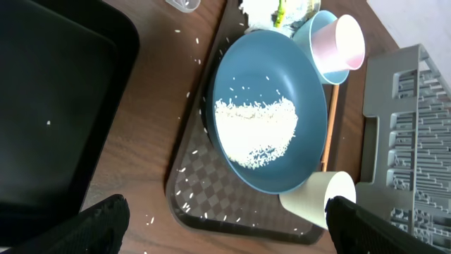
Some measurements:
Quick one: in the image, is the white cup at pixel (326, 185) right of the black tray at pixel (69, 39) or left of it?

right

In the image, going from the black tray at pixel (69, 39) to the white cup, is the direction up or down?

down

